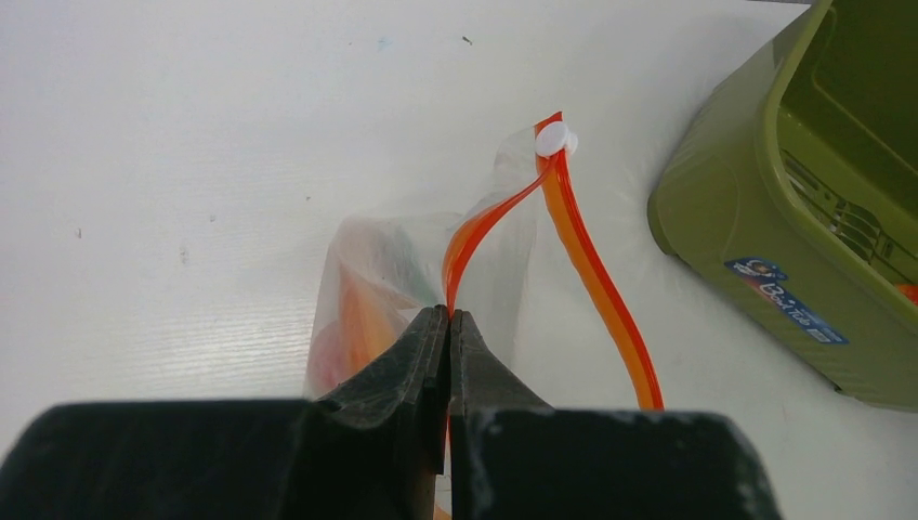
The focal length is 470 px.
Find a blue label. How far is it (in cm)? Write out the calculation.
Pixel: (760, 273)
Edges: (742, 258), (843, 344)
Apparent size = √((843 − 742)² + (344 − 258)²) = 133 px
Actual size ≈ 11.3 cm
Distance from the camera = focal length × actual size ÷ apparent size = 470 × 11.3 ÷ 133 = 39.9 cm
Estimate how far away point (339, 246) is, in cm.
38.9
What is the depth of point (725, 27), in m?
0.56
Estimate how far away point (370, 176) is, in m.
0.41
